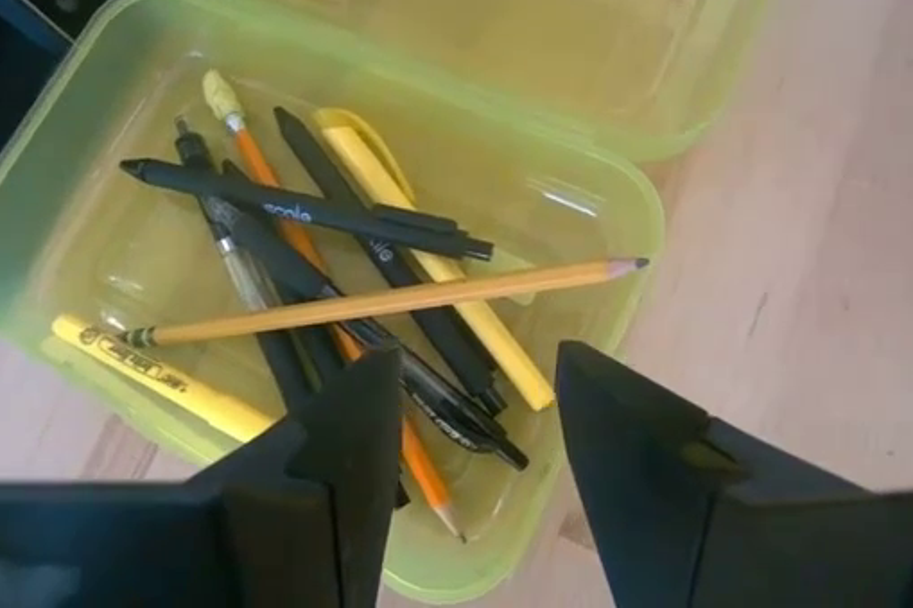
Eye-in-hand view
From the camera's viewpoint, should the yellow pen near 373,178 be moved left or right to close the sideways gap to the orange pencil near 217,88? left
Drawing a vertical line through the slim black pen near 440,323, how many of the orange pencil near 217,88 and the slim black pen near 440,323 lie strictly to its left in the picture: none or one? one
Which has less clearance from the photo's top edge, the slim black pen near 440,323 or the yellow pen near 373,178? the yellow pen
